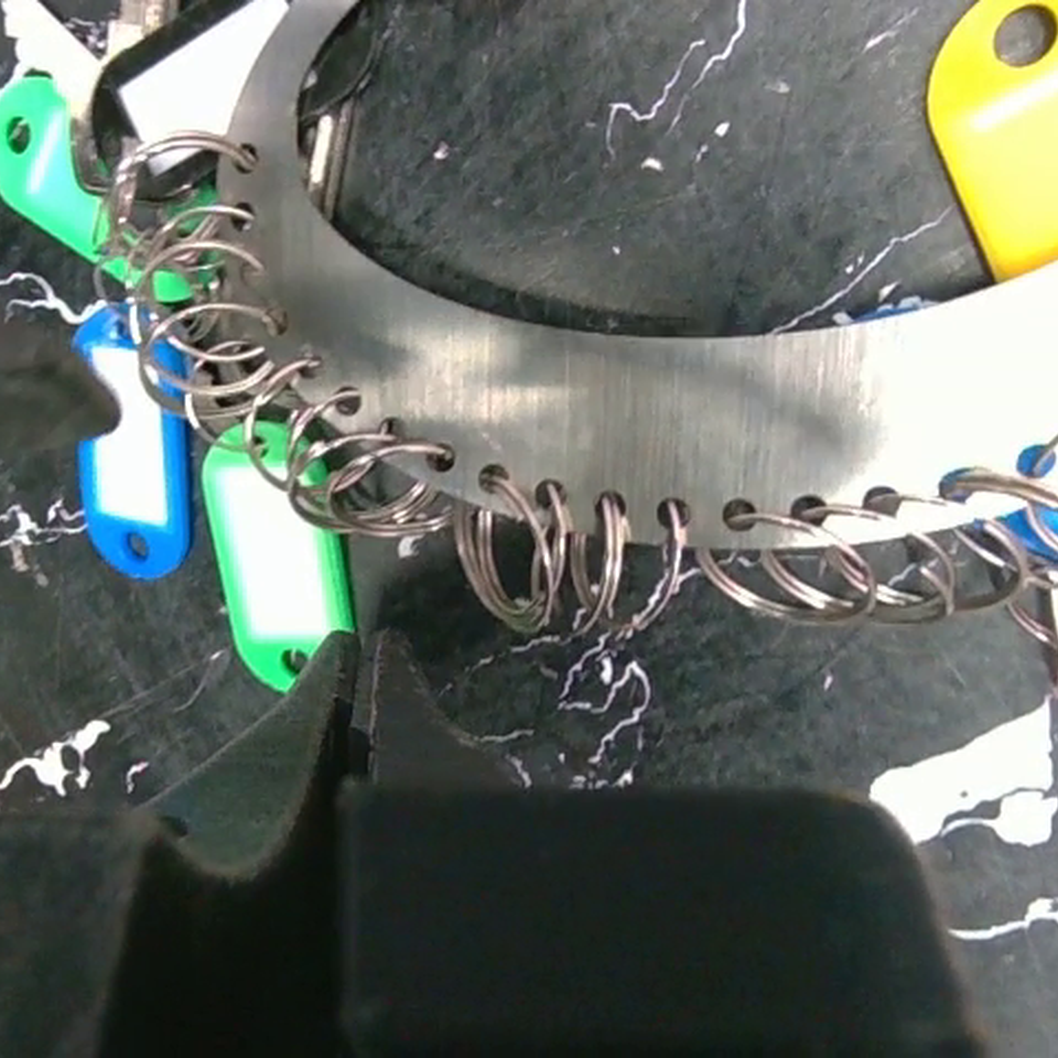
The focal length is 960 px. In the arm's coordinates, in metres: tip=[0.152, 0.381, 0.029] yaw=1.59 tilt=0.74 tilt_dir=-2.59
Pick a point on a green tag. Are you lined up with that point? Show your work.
Green tag: pixel (276, 552)
Spot straight below the gripper: (391, 628)
Gap right in the image ≈ -0.018 m
Gap up in the image ≈ 0.013 m
Image right, in the arm's axes = (cos(yaw), sin(yaw)) = (cos(1.59), sin(1.59)) = (-0.019, 1.000)
Image up, in the arm's axes = (-sin(yaw), cos(yaw)) = (-1.000, -0.019)
Move = gap right * image right + gap up * image up = -0.018 * (-0.019, 1.000) + 0.013 * (-1.000, -0.019) = (-0.013, -0.018) m
New position = tip + move = (0.152, 0.381) + (-0.013, -0.018) = (0.139, 0.363) m
Distance to move = sqrt((-0.013)^2 + (-0.018)^2) = 0.022 m
Lined up (within 0.02 m)? 0.022 >= 0.02, so no
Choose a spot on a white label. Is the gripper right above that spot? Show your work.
White label: pixel (139, 486)
Spot straight below the gripper: (391, 628)
Gap right in the image ≈ -0.047 m
Gap up in the image ≈ 0.022 m
Image right, in the arm's axes = (cos(yaw), sin(yaw)) = (cos(1.59), sin(1.59)) = (-0.019, 1.000)
Image up, in the arm's axes = (-sin(yaw), cos(yaw)) = (-1.000, -0.019)
Move = gap right * image right + gap up * image up = -0.047 * (-0.019, 1.000) + 0.022 * (-1.000, -0.019) = (-0.021, -0.047) m
New position = tip + move = (0.152, 0.381) + (-0.021, -0.047) = (0.131, 0.334) m
Distance to move = sqrt((-0.021)^2 + (-0.047)^2) = 0.051 m
Lined up (within 0.02 m)? 0.051 >= 0.02, so no
